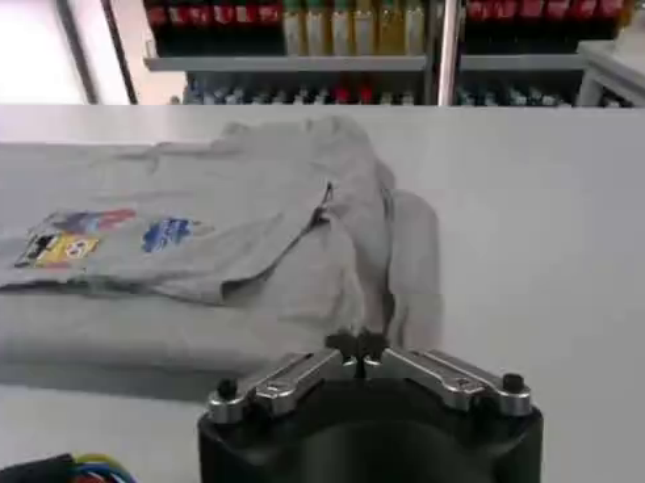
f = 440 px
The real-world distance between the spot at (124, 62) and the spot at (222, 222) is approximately 48.7 inches.
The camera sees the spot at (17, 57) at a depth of 84.5 inches.
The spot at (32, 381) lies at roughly 10.0 inches from the camera.
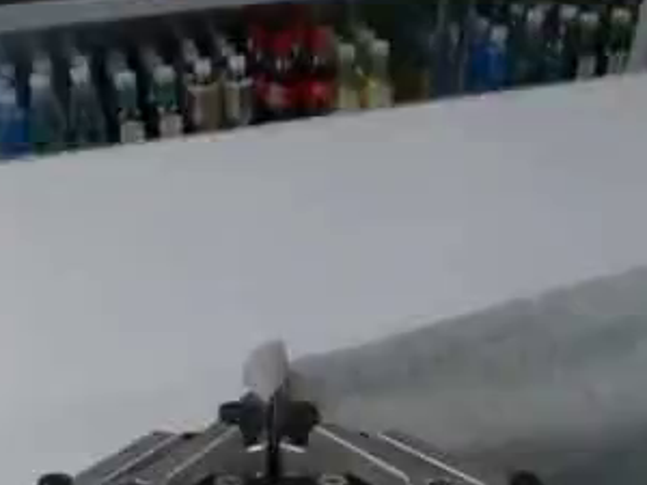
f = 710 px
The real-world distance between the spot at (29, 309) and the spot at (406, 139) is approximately 12.7 inches.
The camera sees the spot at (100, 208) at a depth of 18.7 inches.
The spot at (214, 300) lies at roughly 15.6 inches from the camera.
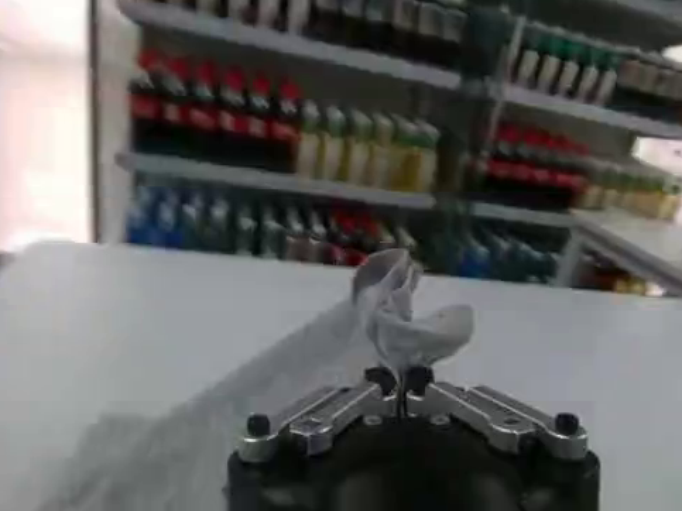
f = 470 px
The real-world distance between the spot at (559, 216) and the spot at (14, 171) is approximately 75.0 inches.
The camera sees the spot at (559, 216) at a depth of 58.3 inches.
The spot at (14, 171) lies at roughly 68.2 inches from the camera.
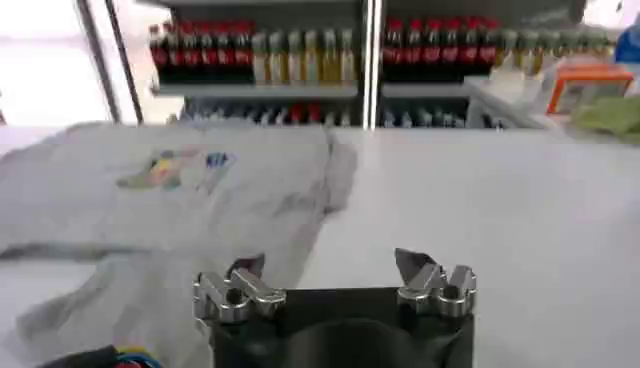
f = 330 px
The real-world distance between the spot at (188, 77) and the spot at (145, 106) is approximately 37.5 inches.
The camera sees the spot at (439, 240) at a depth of 11.8 inches.
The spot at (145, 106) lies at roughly 84.0 inches from the camera.
